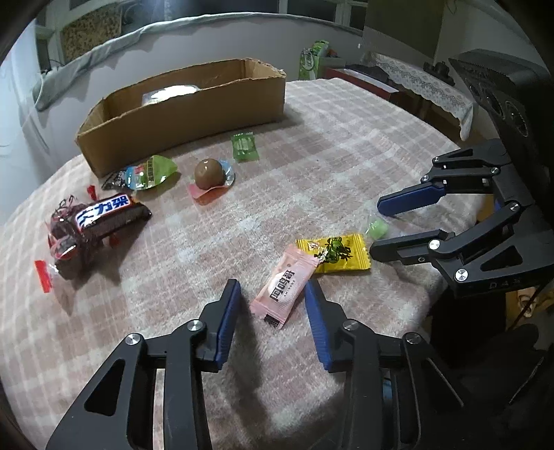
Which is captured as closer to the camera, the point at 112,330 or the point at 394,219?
the point at 112,330

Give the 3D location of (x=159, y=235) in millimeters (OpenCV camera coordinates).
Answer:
(-86, 4, 146)

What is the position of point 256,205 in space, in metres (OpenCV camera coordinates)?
(-0.013, -0.019, 0.164)

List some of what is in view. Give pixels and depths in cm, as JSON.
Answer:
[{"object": "cardboard box", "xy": [180, 114], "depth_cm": 18.3}, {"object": "chocolate bar", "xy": [104, 216], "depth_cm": 11.6}, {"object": "round sweet", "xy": [208, 173], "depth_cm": 16.9}, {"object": "checked cloth", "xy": [346, 166], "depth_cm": 19.7}, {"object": "yellow sachet", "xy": [341, 253], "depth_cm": 13.2}]

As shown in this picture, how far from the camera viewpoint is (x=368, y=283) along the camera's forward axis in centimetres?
12.8

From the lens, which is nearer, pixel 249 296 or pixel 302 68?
pixel 249 296

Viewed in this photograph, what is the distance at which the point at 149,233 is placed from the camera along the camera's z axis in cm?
14.7

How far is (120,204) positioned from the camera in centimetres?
13.4

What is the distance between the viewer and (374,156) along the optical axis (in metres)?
0.212

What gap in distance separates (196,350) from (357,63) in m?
1.405

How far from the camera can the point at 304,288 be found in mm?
125

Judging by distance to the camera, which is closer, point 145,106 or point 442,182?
point 442,182

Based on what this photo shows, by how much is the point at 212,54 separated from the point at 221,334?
2.685ft

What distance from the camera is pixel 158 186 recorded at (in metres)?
0.178

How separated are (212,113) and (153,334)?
0.699ft

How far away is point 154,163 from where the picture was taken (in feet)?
0.560

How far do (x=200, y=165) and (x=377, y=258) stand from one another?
159mm

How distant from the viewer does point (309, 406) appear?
0.084 m
